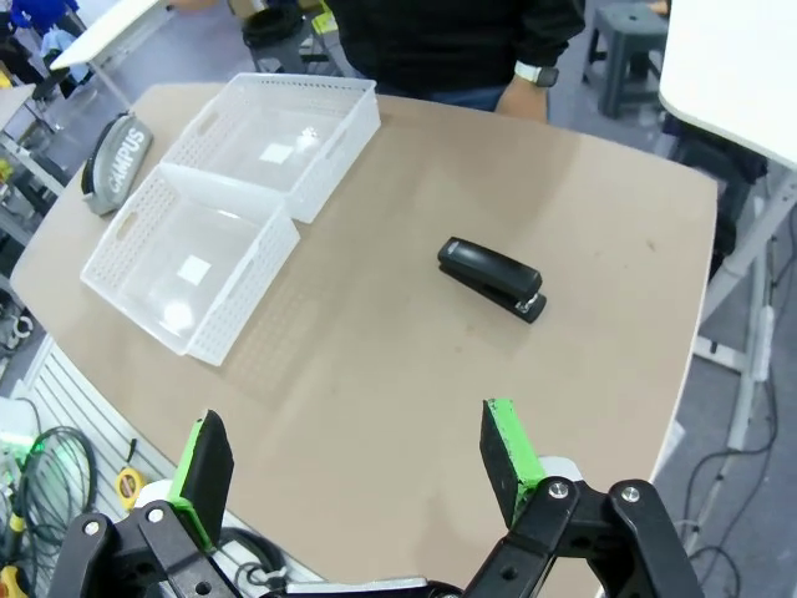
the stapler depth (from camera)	42.8 cm
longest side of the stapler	11.8 cm
